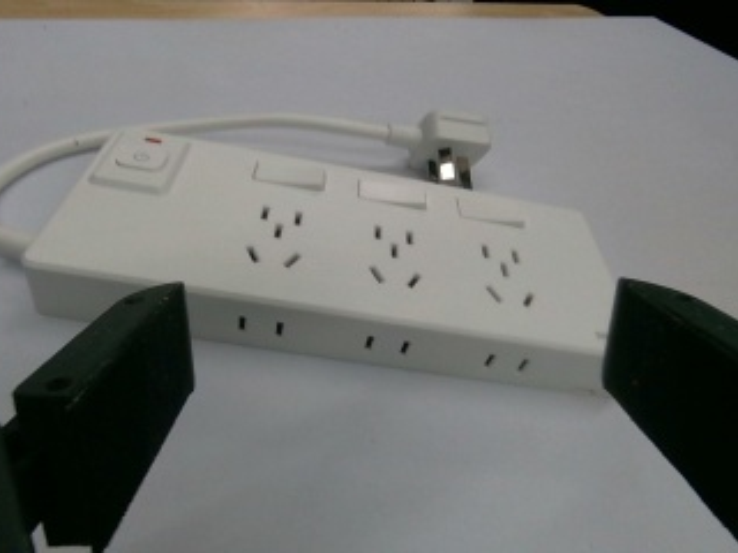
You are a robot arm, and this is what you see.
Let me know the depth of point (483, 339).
17.3 cm.
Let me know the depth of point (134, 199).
17.9 cm.
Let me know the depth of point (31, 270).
15.4 cm.
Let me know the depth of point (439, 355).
17.9 cm.
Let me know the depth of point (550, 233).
22.0 cm.
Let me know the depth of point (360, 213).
20.2 cm.
